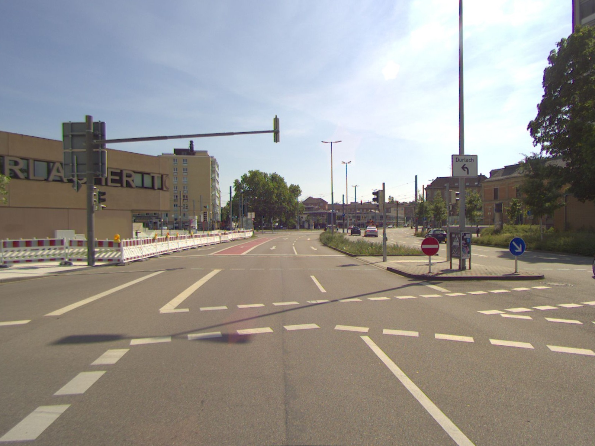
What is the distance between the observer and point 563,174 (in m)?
28.6

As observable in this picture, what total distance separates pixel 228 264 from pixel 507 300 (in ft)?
29.6

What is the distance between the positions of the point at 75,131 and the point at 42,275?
24.8 ft

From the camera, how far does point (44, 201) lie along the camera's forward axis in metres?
26.0

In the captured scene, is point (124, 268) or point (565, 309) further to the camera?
point (124, 268)

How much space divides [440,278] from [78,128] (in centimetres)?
1587

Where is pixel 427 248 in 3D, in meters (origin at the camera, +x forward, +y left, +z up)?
(11.60, -4.18, -0.77)

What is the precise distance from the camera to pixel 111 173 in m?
29.8

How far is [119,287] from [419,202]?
57912mm

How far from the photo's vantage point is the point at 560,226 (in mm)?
43516

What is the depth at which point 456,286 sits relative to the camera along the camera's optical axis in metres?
9.04

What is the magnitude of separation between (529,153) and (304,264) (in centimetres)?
2176

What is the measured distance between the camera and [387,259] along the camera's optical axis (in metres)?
15.5

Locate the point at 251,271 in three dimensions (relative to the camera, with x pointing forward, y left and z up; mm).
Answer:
(11585, 1458, -1473)

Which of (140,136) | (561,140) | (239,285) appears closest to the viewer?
(239,285)

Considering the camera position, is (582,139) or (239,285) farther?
(582,139)

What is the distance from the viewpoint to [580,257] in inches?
702

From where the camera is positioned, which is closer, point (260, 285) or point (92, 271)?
point (260, 285)

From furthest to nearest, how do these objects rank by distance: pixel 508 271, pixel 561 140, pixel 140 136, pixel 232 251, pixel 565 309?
pixel 561 140 → pixel 232 251 → pixel 140 136 → pixel 508 271 → pixel 565 309

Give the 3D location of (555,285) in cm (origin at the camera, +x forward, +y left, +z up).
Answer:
(921, -663, -154)

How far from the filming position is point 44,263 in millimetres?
15185

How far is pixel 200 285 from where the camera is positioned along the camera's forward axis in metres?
8.86

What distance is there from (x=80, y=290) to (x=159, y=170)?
26.6 metres
